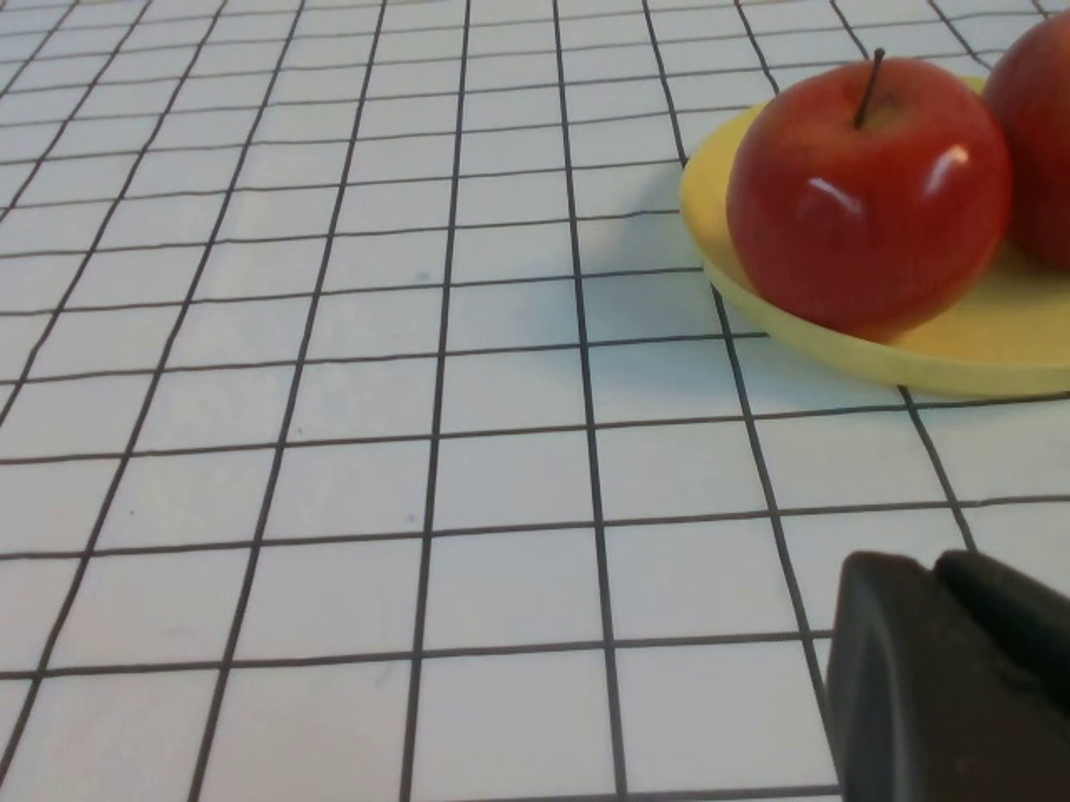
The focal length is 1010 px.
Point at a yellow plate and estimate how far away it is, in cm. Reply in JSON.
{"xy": [1000, 343], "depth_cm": 32.1}
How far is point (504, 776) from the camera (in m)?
0.23
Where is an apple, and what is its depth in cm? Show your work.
Position in the image: (866, 209)
Opposite edges: (811, 77), (930, 316)
Size in the image = sqrt((930 - 811)^2 + (316 - 77)^2) = 267 px
True size ≈ 8.1 cm
Distance from the camera = focal length * true size / size in the image = 1010 * 8.1 / 267 = 30.6 cm
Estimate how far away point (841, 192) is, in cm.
28.3
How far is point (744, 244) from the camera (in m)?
0.32
